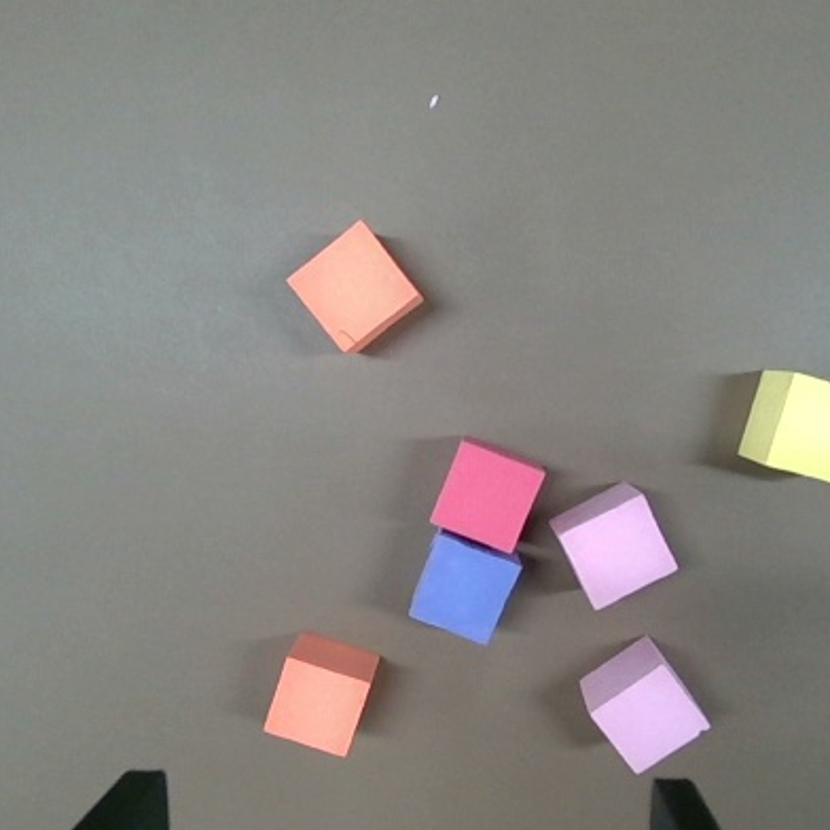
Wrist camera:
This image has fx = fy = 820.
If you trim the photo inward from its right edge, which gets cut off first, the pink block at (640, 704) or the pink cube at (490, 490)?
the pink block
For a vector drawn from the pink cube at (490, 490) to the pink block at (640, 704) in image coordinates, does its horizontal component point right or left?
right
